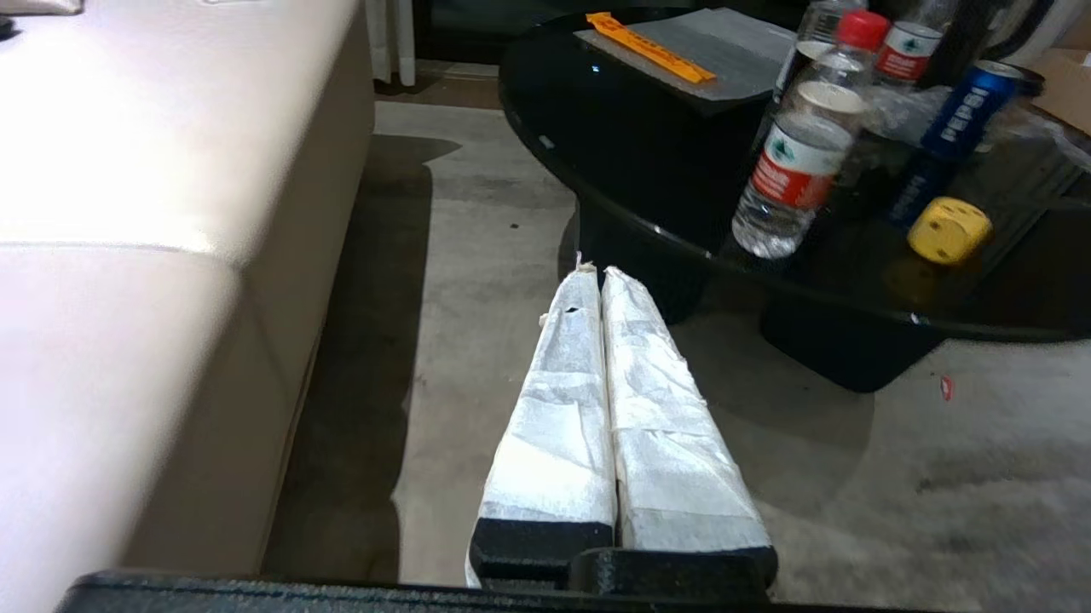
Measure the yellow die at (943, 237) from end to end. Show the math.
Actual size ≈ 6.5 cm
Opposite edges: (927, 258), (970, 204)
Size in the image = √((970 - 927)² + (258 - 204)²) = 69 px
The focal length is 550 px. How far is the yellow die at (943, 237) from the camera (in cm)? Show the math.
Depth = focal length · actual size / size in the image = 550 · 6.5 / 69 = 51.8 cm
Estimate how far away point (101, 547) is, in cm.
29.3
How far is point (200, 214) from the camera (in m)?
0.490
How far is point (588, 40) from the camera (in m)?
0.914
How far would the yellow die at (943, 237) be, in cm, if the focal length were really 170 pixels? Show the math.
Depth = focal length · actual size / size in the image = 170 · 6.5 / 69 = 16.0 cm
